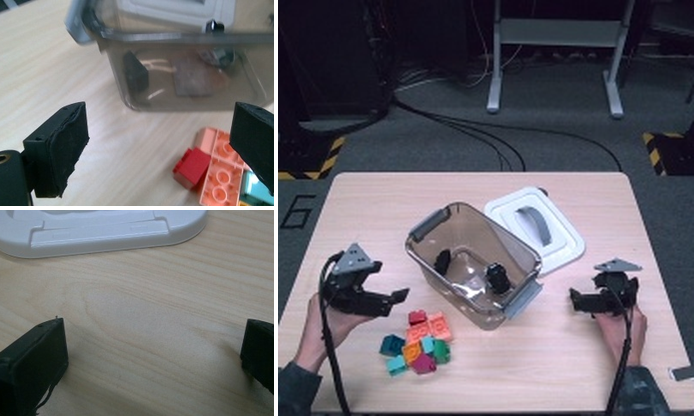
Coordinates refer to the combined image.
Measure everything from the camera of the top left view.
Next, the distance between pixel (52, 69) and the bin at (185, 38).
0.228 metres
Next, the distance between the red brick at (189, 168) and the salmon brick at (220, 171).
0.034 metres
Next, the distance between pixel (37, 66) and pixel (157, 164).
0.230 metres
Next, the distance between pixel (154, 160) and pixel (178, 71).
0.103 metres
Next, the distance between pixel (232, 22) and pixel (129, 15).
0.188 metres
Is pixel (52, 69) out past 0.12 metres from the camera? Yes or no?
yes
